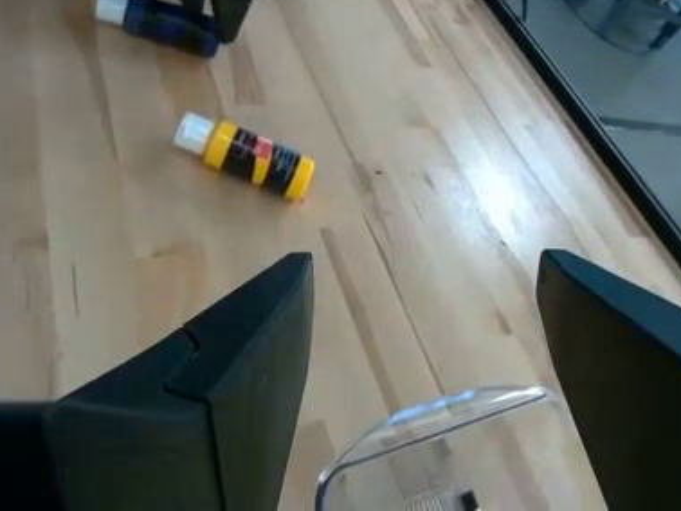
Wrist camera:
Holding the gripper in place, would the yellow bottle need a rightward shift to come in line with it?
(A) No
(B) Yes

(B) Yes

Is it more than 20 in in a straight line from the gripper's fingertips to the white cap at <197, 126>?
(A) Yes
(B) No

(B) No

